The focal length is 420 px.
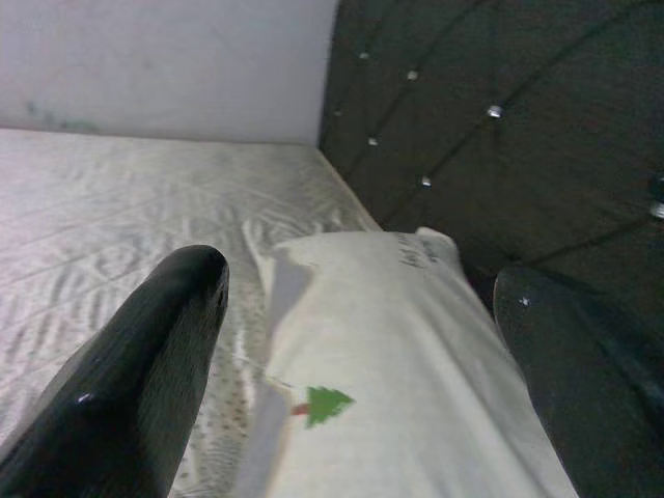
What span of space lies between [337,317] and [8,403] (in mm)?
397

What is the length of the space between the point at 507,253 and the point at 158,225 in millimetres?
668

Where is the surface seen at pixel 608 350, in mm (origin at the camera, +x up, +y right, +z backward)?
(-15, 42, -66)

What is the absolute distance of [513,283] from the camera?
97 millimetres

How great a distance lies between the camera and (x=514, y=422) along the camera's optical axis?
1.316 ft

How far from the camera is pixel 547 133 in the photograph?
567 millimetres

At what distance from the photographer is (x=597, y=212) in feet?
1.66

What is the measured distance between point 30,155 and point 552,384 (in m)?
1.27

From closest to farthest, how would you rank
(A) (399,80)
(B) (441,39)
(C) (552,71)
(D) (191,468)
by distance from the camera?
1. (D) (191,468)
2. (C) (552,71)
3. (B) (441,39)
4. (A) (399,80)

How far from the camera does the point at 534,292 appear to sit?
0.290 ft

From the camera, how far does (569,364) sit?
75mm

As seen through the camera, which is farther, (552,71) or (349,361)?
(552,71)

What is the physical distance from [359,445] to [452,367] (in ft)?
0.47

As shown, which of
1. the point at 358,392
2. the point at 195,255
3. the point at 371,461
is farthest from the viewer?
the point at 358,392

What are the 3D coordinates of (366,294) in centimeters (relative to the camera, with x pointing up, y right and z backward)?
(-5.3, 3.3, -51.1)

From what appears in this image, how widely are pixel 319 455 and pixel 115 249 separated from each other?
0.60m

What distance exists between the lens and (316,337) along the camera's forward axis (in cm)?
45.1

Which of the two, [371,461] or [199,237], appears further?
[199,237]

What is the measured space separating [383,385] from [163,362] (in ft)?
1.19

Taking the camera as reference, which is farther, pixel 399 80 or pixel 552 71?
pixel 399 80

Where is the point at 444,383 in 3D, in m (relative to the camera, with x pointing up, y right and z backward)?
(-0.133, 0.106, -0.425)

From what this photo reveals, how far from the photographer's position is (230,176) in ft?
3.70

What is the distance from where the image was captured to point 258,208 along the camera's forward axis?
3.304ft
